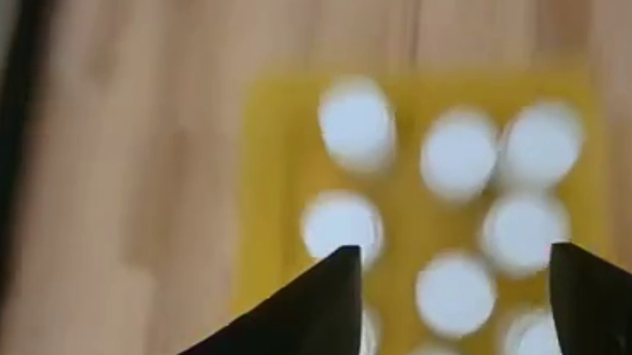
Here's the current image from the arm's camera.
Q1. Of the spot at (583, 21) and the spot at (595, 282), which has the smaller depth?
[a] the spot at (583, 21)
[b] the spot at (595, 282)
A1. b

Q2. Is the camera more than 30 inches away from the spot at (500, 11)?
[a] Yes
[b] No
A2. b

Q3. What's the distance to the spot at (30, 309) from the camera position?
[a] 8.6 inches
[b] 14.5 inches
A3. b

Q4. Could you check if the spot at (497, 170) is closer to the camera than 5 inches?
[a] Yes
[b] No
A4. b

Q5. how far away is the spot at (186, 50) from the camera in this shot
[a] 14.6 inches
[b] 26.4 inches
A5. a

